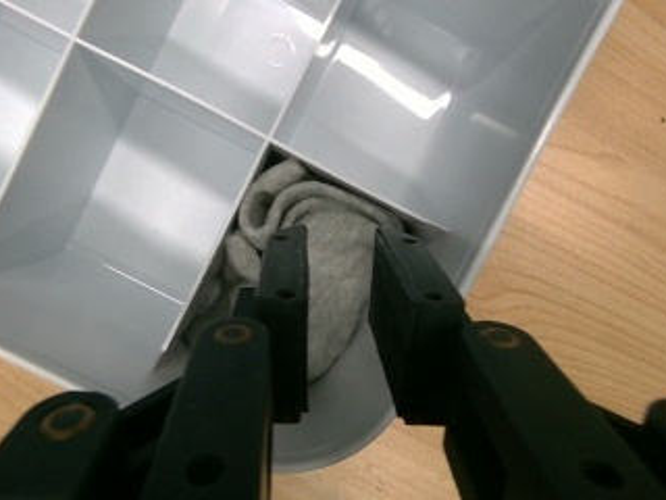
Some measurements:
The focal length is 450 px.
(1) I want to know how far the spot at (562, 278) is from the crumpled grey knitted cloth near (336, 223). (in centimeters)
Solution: Around 11.8 cm.
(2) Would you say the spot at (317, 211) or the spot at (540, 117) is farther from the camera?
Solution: The spot at (317, 211).
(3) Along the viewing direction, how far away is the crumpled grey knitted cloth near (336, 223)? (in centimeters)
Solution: Around 13.7 cm.
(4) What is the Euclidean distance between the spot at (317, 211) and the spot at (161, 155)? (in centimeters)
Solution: Around 8.0 cm.
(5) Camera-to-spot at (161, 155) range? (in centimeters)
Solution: Around 17.7 cm.
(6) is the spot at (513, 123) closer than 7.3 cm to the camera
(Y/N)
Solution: N.
